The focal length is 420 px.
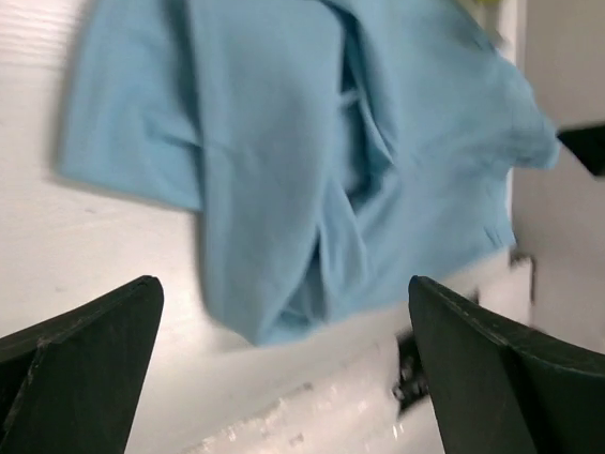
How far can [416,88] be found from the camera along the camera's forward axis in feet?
1.618

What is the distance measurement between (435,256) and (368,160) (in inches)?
8.00

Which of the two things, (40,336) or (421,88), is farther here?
(421,88)

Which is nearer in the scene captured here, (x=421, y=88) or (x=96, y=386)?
(x=96, y=386)

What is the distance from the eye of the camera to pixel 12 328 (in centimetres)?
25.9

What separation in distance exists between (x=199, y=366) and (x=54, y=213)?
16.7 centimetres

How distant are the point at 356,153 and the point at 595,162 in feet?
0.858

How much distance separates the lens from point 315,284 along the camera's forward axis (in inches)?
13.59

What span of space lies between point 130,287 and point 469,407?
0.327ft

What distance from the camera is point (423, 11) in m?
0.487

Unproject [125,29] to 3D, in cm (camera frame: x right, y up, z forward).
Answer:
(-11.8, 13.2, 28.1)

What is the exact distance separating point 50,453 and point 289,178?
254 mm

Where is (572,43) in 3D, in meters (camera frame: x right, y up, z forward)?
(0.426, 0.290, 0.664)

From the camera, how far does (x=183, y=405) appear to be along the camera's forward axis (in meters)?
0.343

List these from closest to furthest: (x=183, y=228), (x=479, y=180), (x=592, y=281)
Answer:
(x=183, y=228)
(x=479, y=180)
(x=592, y=281)

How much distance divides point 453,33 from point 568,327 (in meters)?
0.572

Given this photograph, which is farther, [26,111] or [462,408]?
[26,111]

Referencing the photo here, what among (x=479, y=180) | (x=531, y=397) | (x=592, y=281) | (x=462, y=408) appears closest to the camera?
(x=531, y=397)

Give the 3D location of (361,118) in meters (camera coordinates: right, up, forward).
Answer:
(0.057, 0.105, 0.407)

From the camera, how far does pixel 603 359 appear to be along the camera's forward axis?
0.245 feet

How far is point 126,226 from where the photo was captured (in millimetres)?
298

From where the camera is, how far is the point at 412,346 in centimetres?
55.5

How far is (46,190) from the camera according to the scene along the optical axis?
0.863ft
